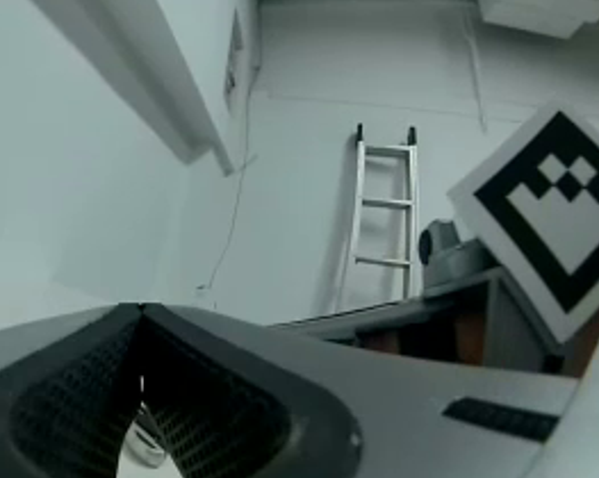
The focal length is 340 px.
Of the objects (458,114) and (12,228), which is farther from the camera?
(458,114)

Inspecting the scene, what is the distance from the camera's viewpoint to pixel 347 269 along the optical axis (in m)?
2.220

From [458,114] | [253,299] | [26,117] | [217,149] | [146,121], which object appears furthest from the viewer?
[458,114]

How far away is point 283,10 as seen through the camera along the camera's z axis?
8.244 ft

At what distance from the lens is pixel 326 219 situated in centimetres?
234.5

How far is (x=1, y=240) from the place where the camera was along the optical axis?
49.8cm

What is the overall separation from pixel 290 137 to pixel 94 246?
1.746 metres

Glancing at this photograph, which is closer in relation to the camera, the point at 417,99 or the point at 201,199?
the point at 201,199

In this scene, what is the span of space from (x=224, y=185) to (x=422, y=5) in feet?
7.350

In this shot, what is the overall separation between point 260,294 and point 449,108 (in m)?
1.859

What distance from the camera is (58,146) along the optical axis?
0.605 m

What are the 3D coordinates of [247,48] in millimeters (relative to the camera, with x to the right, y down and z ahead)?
(-261, -1204, 2012)

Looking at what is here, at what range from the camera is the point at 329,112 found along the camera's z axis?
96.10 inches

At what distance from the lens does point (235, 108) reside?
6.458 feet

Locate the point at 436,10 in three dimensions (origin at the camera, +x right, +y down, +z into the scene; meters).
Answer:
(1.293, -1.756, 2.644)

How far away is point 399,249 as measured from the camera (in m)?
2.359

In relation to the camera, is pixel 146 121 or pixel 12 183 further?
pixel 146 121

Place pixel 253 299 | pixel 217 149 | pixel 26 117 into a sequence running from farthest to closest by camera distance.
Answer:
pixel 253 299, pixel 217 149, pixel 26 117

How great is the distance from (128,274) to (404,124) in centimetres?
209.0

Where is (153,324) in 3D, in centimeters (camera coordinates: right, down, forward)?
(-4.1, 2.7, 9.9)

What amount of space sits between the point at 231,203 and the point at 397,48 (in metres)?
1.753

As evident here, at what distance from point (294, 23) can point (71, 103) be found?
2.418m

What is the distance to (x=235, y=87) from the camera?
191.0cm
